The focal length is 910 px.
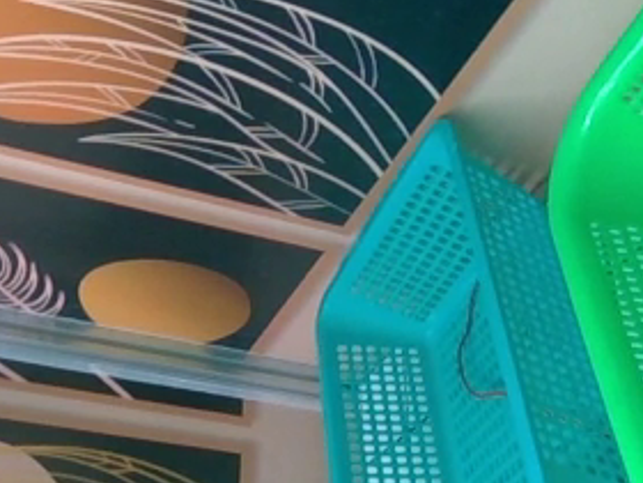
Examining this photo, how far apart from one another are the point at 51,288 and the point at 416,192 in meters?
0.39

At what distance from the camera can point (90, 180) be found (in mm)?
772

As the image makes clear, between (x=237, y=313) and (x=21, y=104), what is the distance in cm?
34.6

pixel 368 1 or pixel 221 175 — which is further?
pixel 221 175

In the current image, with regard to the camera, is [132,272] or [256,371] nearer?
[132,272]

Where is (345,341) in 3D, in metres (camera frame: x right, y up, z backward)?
(0.022, -0.093, -0.840)

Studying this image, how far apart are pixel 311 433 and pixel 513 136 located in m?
0.46

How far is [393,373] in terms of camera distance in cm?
82.6

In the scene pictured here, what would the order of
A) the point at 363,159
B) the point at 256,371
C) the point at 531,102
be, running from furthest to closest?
the point at 256,371 → the point at 363,159 → the point at 531,102

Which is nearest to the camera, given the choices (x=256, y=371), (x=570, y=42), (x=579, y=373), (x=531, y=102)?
(x=579, y=373)

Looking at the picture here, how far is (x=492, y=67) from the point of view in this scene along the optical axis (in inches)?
26.64

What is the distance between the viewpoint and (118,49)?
653 mm

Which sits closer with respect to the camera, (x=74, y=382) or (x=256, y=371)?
(x=74, y=382)

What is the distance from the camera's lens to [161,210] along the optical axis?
31.76 inches

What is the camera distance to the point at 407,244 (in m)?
0.80

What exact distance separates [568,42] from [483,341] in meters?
0.25

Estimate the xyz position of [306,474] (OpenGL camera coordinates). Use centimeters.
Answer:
(-1.7, -26.4, -100.9)

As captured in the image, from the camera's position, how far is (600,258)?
0.52 m

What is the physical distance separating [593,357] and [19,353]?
0.66m

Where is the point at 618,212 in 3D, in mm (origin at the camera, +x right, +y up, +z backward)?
(174, 16, -543)

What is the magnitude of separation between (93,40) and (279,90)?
0.456 feet

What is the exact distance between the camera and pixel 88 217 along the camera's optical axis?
81.4 cm

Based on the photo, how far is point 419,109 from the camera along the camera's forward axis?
71.1 centimetres
